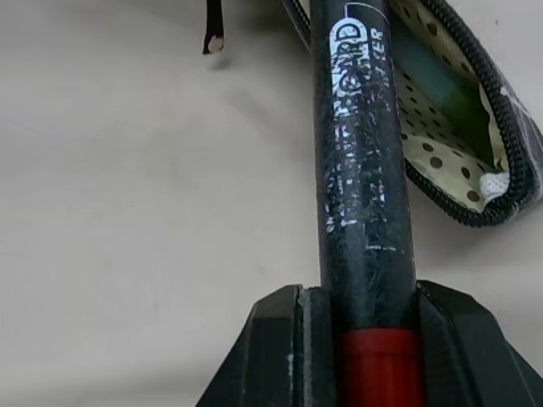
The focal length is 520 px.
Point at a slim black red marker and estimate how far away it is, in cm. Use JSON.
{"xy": [363, 211], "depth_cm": 9.6}
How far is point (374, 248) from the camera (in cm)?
9.2
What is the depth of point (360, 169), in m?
0.100
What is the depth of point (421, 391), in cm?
8.1
